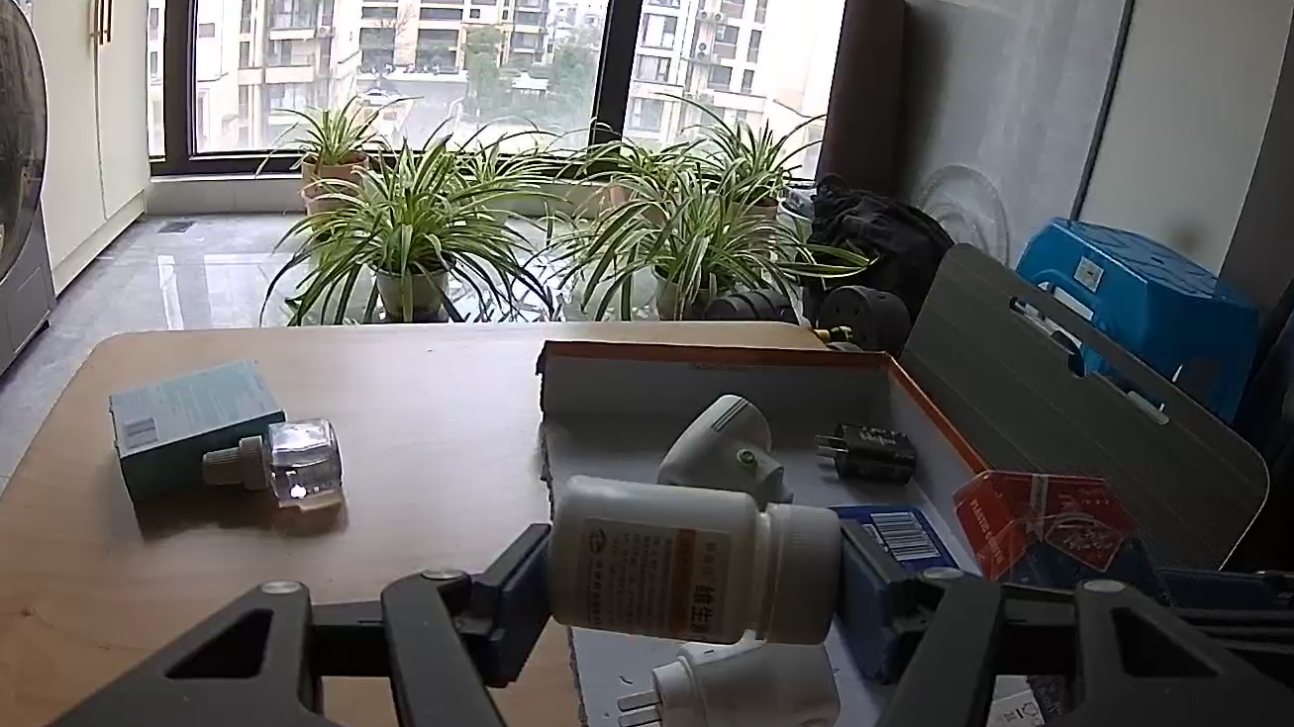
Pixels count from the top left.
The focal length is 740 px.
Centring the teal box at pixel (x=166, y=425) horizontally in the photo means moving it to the right.
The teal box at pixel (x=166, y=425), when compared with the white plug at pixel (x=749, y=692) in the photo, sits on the left.
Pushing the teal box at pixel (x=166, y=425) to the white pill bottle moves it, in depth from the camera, closer
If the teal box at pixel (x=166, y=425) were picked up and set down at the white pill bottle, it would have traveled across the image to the right.
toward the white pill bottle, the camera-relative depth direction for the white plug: closer
